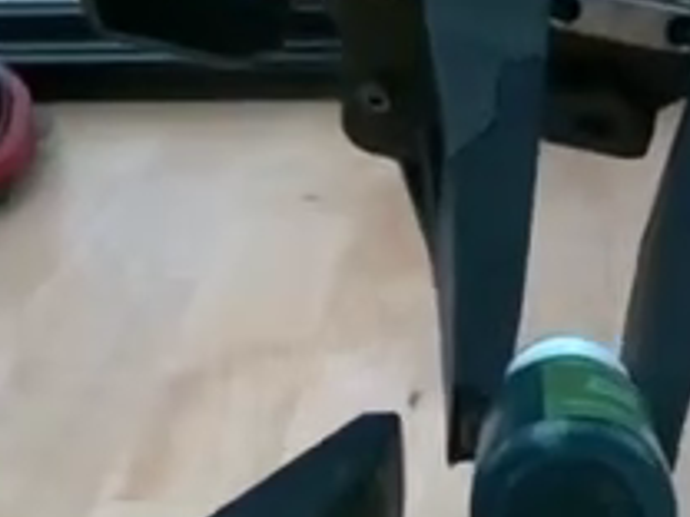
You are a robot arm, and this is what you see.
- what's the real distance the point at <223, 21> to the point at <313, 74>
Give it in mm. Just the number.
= 286
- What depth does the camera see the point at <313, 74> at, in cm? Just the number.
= 48.2
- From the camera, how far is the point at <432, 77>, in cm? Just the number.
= 14.2
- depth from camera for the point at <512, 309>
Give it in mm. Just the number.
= 125
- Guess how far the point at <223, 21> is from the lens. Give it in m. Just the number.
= 0.198
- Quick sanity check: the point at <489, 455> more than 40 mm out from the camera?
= Yes.
